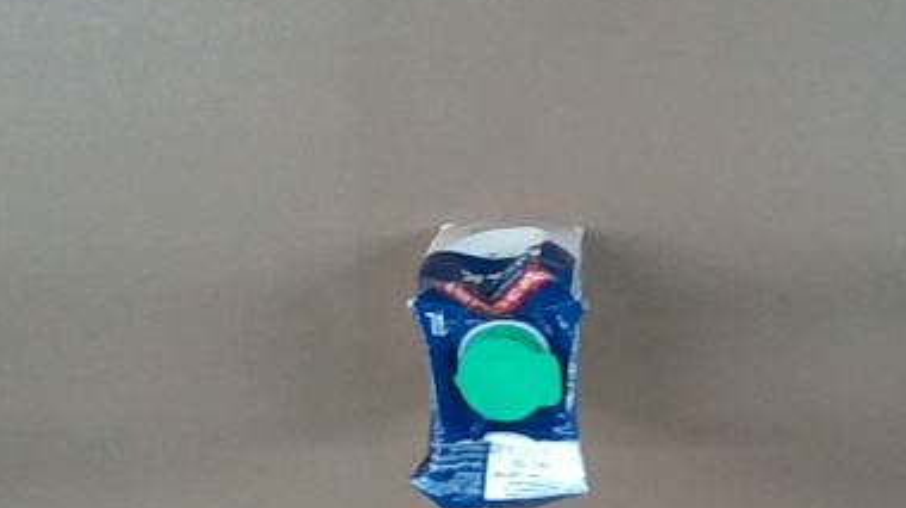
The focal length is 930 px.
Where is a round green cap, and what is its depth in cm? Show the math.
Position in the image: (506, 366)
Edge pixels: (458, 372), (561, 372)
Size in pixels = 561 - 458 = 103 px
Real size ~ 3.4 cm
Depth = focal length * real size / size in pixels = 930 * 3.4 / 103 = 30.7 cm
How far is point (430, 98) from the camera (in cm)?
46.0
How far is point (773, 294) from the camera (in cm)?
49.4
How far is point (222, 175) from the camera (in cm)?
47.1
